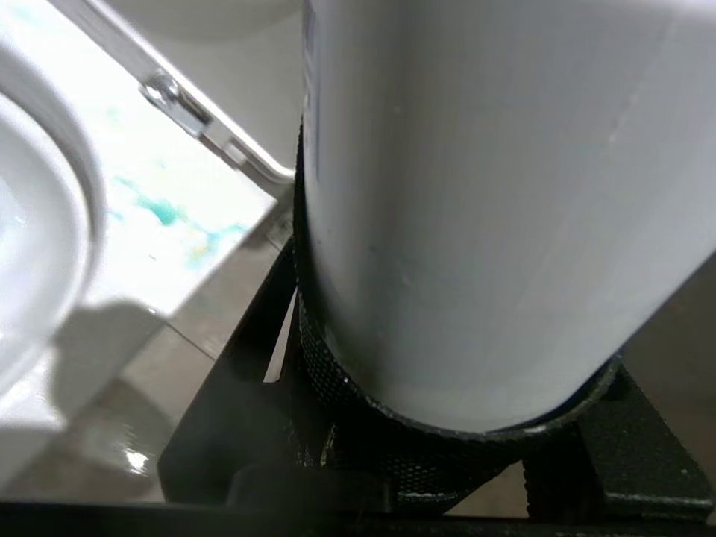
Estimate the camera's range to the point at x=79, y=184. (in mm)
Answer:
434 mm
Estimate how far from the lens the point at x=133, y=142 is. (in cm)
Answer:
40.8 cm
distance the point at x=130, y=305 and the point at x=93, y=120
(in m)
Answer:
0.156 m
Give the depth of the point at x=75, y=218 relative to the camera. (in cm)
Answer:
44.2 cm
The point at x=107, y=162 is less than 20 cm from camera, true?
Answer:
no
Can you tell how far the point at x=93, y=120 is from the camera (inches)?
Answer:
15.5 in
